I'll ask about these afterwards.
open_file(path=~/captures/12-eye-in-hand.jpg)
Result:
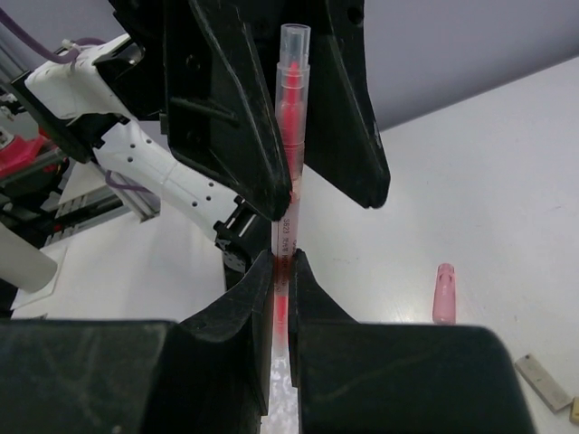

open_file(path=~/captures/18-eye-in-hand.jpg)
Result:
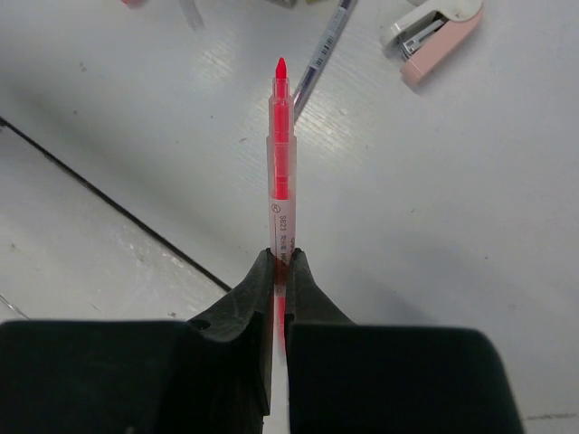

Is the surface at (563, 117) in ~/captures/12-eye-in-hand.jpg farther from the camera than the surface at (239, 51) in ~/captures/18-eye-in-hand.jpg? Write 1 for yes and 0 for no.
1
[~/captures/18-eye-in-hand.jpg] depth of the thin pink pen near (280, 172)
12.0cm
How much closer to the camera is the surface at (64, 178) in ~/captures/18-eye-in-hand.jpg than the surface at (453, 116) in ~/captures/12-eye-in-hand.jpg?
37.1cm
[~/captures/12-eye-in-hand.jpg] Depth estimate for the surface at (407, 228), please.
55.3cm
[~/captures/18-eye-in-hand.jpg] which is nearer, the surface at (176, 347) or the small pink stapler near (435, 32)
the surface at (176, 347)
